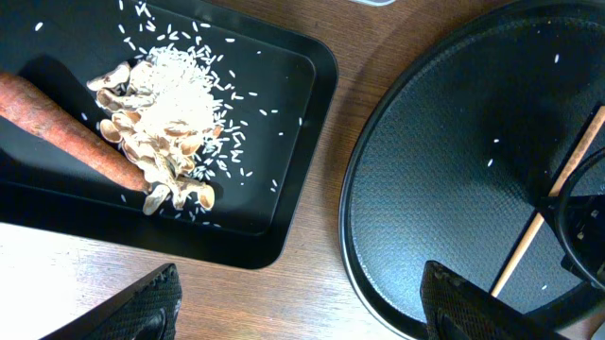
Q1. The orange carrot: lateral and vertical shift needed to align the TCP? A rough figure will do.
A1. Left: 19 cm, up: 2 cm

